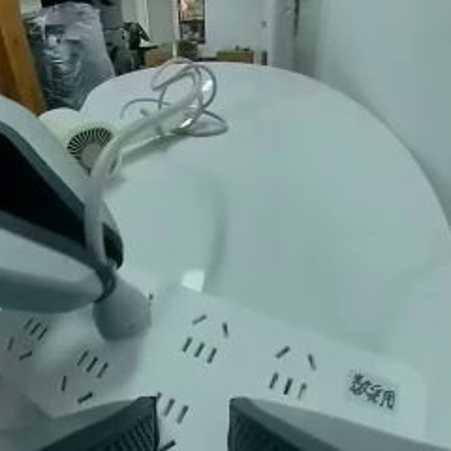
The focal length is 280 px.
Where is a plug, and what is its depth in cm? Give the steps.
Position in the image: (123, 309)
Edges: (104, 335), (141, 290)
Apparent size = sqrt((141 - 104)**2 + (335 - 290)**2) = 58 px
Actual size ~ 2.9 cm
Depth = focal length * actual size / apparent size = 280 * 2.9 / 58 = 14.0 cm
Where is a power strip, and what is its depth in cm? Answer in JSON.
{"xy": [292, 373], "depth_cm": 12.0}
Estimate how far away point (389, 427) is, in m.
0.099
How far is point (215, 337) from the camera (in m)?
0.136
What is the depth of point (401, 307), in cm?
17.0
